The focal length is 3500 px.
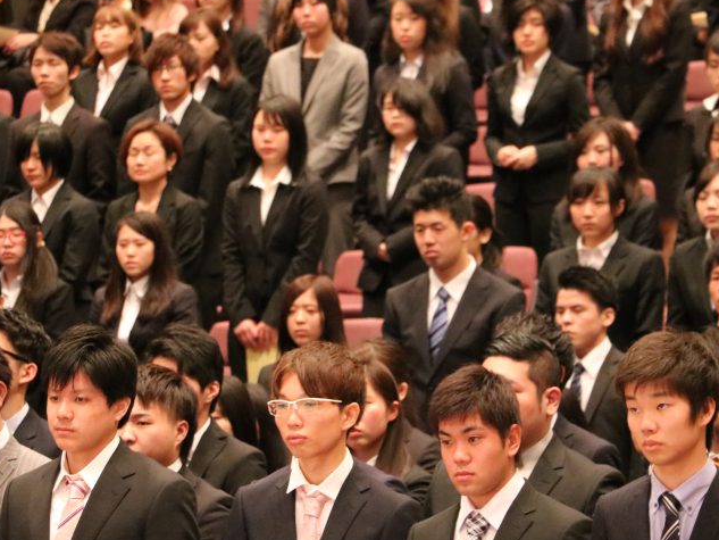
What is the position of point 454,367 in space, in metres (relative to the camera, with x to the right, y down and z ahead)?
(0.31, 0.31, 11.21)

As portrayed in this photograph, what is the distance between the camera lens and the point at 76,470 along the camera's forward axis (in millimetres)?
8005

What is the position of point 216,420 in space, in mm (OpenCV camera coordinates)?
(-417, 437, 10172)

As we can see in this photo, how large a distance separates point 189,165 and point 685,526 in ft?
24.0

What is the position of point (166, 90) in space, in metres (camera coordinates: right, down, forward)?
(-0.81, -0.75, 14.69)

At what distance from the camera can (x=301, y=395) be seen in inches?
315

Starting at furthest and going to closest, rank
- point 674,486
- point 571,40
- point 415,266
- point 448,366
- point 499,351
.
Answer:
1. point 571,40
2. point 415,266
3. point 448,366
4. point 499,351
5. point 674,486

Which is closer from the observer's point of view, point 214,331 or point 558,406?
point 558,406

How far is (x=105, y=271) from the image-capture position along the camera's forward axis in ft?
44.9

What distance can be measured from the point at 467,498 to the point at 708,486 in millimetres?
598

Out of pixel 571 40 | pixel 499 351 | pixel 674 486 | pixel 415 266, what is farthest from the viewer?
pixel 571 40

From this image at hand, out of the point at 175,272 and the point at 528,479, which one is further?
the point at 175,272

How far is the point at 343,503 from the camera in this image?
784cm

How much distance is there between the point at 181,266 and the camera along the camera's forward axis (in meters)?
13.5

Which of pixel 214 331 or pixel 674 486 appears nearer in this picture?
pixel 674 486

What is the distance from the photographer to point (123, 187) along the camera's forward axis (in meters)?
14.7

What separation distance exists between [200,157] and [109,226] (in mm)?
967

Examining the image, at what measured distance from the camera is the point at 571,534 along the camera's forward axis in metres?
7.40

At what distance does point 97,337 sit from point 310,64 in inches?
279

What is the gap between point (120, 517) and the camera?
780cm

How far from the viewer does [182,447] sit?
9.25m

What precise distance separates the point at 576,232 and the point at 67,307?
6.26ft

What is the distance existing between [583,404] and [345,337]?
148cm
